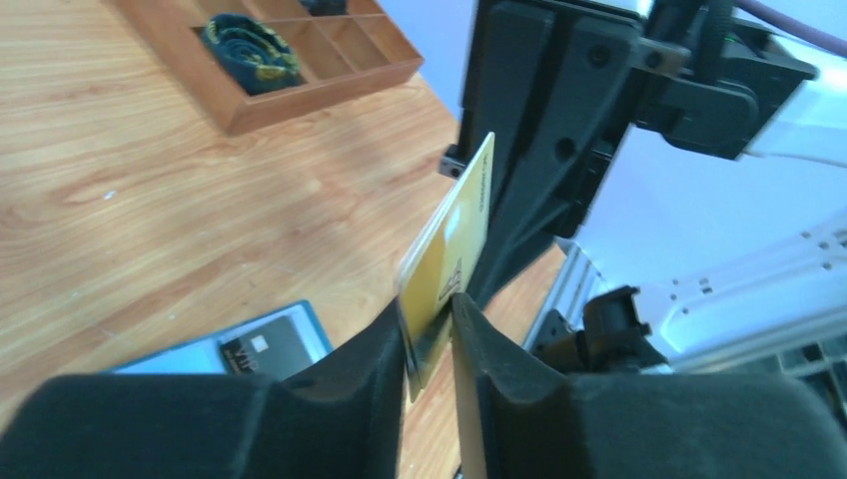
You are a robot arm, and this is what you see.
Question: In a mirror-image copy of this photo, is the gold card at <439, 259> to the left or right of the black VIP card at <266, 351>?
Answer: Left

Question: Would swinging the camera left bring the black VIP card at <266, 351> closer to the middle of the image?
Answer: Yes

Question: A gripper starting at the camera moves straight at a fixed speed. Which of the gold card at <439, 259> or the black VIP card at <266, 351> takes less time to reach?
Answer: The gold card

